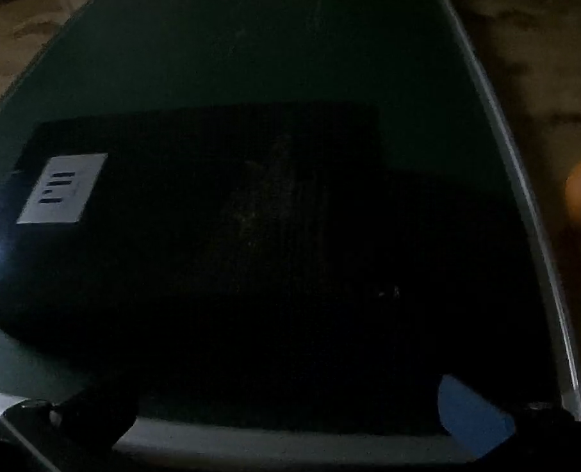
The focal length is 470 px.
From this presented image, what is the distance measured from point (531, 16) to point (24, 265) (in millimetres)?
708

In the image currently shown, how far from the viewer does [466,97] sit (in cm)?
43.3

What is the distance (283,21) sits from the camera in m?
0.555

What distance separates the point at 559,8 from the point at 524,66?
10.35 inches

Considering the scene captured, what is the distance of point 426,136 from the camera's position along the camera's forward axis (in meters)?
0.397

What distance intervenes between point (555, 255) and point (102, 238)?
1.029 ft

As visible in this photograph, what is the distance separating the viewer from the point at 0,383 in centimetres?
26.8

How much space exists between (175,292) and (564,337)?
23.6 centimetres

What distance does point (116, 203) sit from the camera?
0.939ft

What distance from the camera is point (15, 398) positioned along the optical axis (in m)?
0.257

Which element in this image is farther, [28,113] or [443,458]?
[28,113]

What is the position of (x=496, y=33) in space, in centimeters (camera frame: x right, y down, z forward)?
(26.9, -26.9, 55.1)

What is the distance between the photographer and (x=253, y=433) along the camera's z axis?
0.799ft

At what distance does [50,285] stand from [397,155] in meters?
0.277

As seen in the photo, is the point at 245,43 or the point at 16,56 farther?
the point at 16,56

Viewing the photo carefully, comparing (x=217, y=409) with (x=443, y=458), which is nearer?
(x=443, y=458)

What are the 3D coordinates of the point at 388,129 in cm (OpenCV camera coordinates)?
(8.5, -9.3, 40.4)

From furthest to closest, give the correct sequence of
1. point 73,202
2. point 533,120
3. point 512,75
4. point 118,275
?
point 512,75
point 533,120
point 73,202
point 118,275

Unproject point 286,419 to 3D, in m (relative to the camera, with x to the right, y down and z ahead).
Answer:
(-0.002, 0.100, 0.248)

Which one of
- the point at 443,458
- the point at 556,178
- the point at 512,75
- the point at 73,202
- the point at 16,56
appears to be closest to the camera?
the point at 443,458

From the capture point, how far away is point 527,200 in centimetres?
33.6

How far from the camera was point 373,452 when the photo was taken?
23.2cm

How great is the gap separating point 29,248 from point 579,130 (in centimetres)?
49.3
